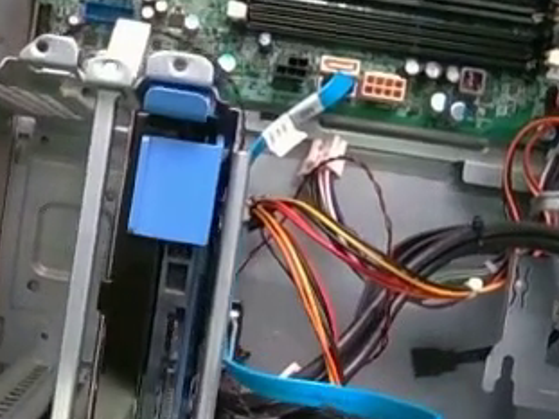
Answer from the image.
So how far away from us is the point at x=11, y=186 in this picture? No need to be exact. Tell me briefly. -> 33 centimetres from the camera.
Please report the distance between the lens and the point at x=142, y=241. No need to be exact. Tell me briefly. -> About 19 centimetres.
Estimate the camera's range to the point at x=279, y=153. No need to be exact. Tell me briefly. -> Close to 27 centimetres.
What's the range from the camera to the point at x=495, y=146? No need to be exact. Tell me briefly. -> About 35 centimetres.
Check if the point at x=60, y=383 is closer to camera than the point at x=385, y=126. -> Yep.
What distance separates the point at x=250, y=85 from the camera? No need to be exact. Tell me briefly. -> Depth: 32 centimetres.
